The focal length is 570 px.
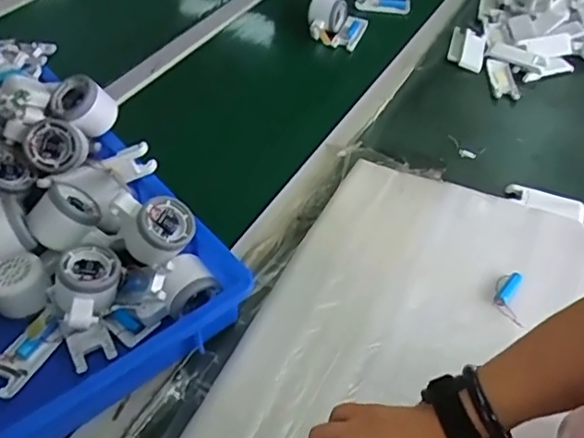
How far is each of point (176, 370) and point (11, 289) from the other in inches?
7.31

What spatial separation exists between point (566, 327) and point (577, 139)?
48.6 cm

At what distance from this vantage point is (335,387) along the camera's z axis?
57.0cm

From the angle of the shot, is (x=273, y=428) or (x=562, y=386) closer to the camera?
(x=562, y=386)

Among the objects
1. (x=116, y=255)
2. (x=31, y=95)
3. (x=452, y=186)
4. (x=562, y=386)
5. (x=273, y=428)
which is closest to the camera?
(x=562, y=386)

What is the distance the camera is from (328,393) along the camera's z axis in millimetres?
565

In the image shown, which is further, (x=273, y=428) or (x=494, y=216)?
(x=494, y=216)

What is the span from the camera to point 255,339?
0.601 m

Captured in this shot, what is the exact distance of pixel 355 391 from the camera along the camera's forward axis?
1.866ft

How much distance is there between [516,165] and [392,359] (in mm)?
378

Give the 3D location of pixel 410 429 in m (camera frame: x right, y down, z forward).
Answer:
(0.091, 0.160, 0.432)

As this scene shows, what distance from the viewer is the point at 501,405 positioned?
1.416 ft

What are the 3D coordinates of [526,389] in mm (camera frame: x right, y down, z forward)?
(177, 129, 424)

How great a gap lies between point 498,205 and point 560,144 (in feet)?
0.597

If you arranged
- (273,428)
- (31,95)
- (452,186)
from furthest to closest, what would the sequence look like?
(452,186)
(31,95)
(273,428)

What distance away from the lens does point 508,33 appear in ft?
3.259

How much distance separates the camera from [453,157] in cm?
81.4

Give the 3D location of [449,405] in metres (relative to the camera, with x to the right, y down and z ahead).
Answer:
(0.119, 0.141, 0.428)

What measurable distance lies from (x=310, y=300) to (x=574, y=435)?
1.153 ft

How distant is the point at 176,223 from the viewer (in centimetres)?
58.7

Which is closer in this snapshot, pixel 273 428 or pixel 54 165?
pixel 273 428

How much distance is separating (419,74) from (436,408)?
2.112 ft

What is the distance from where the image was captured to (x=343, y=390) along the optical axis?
56.9 centimetres
